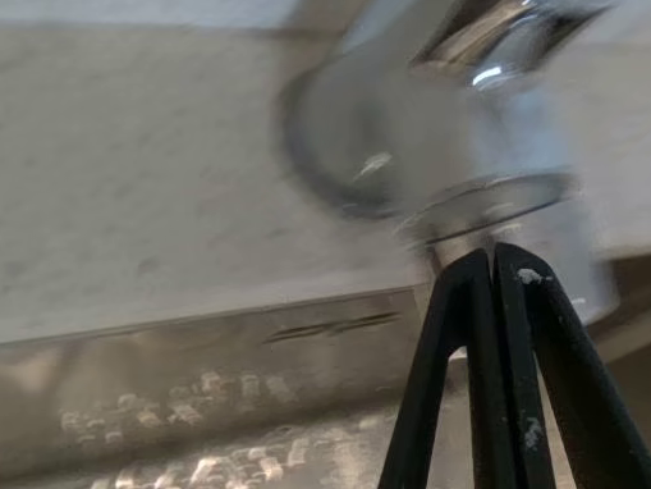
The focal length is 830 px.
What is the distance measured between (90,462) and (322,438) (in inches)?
5.04

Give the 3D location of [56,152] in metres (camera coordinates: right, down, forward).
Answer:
(-0.076, -0.026, 0.255)

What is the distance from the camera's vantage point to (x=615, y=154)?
351 mm

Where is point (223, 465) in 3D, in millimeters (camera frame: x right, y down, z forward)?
(-53, 120, 455)

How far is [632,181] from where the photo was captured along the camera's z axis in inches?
13.74

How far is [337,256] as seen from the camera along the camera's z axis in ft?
0.910

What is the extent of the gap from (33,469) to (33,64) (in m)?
0.214

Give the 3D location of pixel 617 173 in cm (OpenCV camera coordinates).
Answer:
(12.5, -3.0, 34.7)

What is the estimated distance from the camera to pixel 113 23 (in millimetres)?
278

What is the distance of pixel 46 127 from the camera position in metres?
0.256

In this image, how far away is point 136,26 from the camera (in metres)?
0.281

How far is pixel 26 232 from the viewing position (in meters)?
0.244

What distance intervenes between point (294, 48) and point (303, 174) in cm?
4.8

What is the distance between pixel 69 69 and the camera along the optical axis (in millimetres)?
266

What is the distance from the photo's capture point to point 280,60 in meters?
0.297
